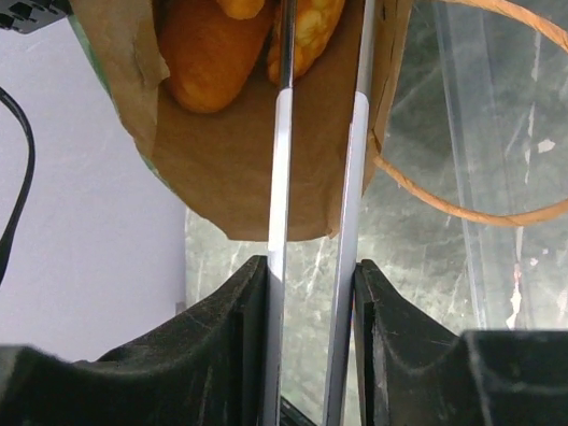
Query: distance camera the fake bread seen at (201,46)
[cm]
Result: 26.3 centimetres
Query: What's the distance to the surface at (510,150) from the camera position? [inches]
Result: 9.5 inches
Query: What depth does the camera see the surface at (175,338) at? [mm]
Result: 86 millimetres
